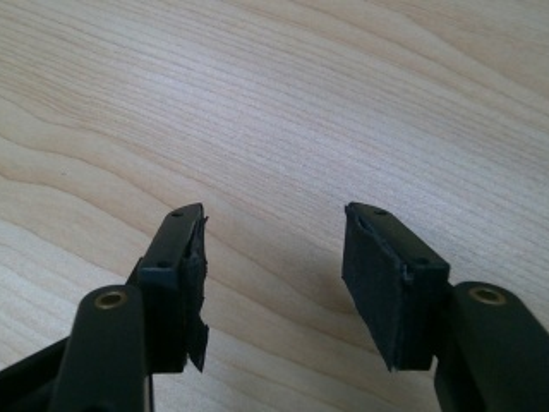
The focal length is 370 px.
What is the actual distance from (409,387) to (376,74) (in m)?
0.108

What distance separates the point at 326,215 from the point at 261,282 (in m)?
0.032

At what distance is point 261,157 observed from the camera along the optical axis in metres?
0.137

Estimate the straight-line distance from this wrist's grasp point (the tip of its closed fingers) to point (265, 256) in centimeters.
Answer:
1.8

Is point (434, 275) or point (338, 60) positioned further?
point (338, 60)

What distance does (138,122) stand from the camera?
0.143 meters

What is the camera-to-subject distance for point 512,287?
121mm

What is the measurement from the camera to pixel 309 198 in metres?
0.132

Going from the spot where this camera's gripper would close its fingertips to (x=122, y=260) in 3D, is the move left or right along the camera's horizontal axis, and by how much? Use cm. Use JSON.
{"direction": "left", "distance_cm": 5.3}

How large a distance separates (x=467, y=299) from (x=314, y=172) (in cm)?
7.4

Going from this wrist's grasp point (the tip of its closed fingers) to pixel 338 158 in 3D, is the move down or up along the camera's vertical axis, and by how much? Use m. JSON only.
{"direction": "up", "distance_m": 0.023}

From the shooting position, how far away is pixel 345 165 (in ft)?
0.441

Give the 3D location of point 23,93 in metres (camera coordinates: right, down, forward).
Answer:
(-0.107, -0.048, 0.150)

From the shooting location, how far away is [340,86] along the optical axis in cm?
14.3

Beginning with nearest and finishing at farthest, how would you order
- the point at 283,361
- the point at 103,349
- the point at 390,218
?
the point at 103,349
the point at 390,218
the point at 283,361

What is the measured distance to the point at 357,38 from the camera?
0.487 feet

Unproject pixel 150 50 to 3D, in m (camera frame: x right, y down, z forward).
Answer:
(-0.052, -0.065, 0.152)

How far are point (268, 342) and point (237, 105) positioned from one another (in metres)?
0.086

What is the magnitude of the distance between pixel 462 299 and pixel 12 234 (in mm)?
147

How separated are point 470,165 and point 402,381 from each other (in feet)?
0.244

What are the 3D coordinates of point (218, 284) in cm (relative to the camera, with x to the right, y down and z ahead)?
(-1.9, 2.6, 12.5)

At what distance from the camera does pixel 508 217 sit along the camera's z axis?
5.01 inches

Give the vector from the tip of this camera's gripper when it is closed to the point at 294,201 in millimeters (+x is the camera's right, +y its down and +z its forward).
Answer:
(7, -8, 19)

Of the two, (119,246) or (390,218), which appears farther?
(119,246)

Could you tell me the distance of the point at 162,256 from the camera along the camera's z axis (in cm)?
7.2

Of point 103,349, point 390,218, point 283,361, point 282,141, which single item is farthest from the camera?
point 282,141
